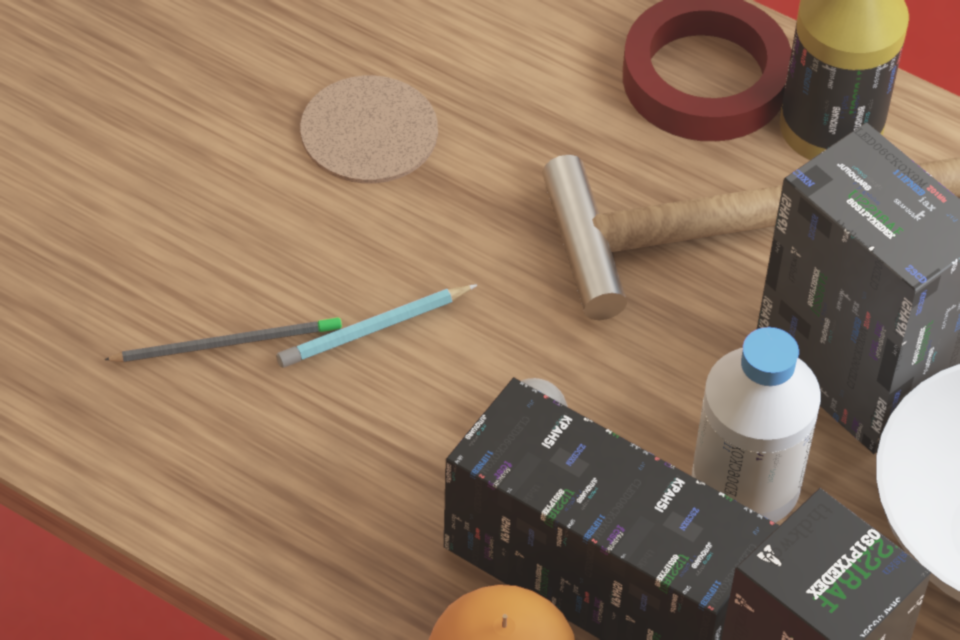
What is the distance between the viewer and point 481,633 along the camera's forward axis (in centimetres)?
139.6

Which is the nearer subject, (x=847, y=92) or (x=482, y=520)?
(x=482, y=520)

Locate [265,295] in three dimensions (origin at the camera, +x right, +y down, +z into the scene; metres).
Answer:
(-0.130, -0.015, 1.619)

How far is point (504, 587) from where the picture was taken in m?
1.424

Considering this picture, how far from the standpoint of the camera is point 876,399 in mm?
1523

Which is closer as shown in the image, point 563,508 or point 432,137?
point 563,508

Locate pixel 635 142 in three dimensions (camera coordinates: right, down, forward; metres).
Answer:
(0.099, -0.113, 1.699)

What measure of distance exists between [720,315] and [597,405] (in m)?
0.102

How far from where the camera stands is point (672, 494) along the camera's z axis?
1.430 metres

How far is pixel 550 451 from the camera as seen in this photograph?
4.740 feet

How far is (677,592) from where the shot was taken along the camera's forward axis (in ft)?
4.575

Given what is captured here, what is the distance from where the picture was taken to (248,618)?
148.4cm

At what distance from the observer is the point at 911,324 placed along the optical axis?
4.793 ft

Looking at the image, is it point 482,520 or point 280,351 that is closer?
point 482,520

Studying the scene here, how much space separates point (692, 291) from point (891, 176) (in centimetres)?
18.9

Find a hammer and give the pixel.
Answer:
(656, 225)

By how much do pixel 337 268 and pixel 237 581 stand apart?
9.02 inches

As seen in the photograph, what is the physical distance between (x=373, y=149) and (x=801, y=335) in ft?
1.018
